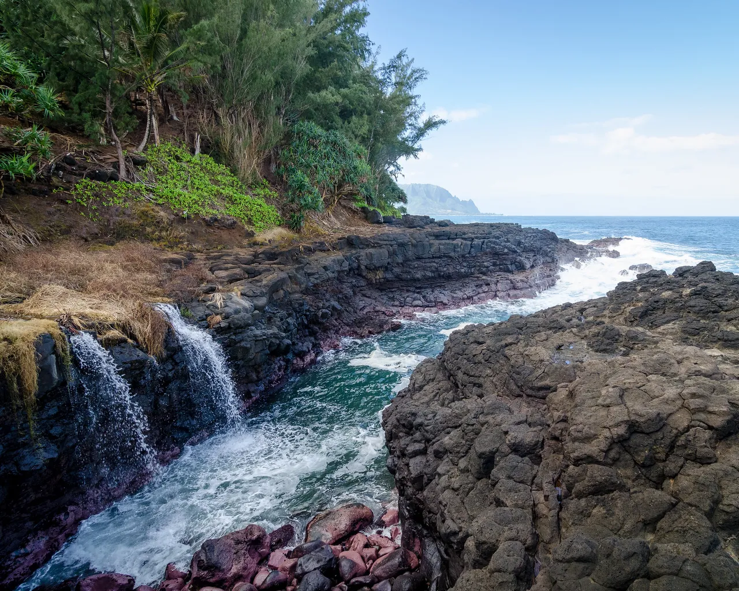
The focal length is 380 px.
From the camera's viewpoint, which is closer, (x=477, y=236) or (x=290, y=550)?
(x=290, y=550)

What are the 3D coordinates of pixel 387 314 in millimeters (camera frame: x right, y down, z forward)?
(829, 855, 17188)

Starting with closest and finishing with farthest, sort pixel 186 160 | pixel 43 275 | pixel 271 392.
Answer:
1. pixel 43 275
2. pixel 271 392
3. pixel 186 160

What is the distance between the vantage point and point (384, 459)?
789 centimetres

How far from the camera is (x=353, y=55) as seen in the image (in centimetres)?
2312

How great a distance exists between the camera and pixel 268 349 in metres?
10.6

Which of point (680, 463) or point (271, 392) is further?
point (271, 392)

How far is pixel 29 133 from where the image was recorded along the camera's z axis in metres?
10.2

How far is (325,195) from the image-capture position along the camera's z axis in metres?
21.0

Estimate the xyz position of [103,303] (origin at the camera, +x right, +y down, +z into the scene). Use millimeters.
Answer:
(-5402, 158, 7664)

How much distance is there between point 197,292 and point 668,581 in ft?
32.5

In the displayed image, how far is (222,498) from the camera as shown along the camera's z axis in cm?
695

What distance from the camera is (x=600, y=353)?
21.2ft

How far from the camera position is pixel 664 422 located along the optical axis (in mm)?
4152

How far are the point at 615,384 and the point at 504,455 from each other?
5.72ft

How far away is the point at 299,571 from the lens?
520 centimetres

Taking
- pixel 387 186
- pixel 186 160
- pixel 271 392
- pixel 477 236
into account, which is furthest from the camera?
pixel 387 186

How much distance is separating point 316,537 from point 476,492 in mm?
2752

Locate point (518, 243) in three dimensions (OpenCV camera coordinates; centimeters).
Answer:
(974, -339, 2472)

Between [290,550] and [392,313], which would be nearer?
[290,550]

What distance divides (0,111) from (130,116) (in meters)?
3.73

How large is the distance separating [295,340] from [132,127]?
395 inches

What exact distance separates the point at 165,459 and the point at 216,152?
14212 mm
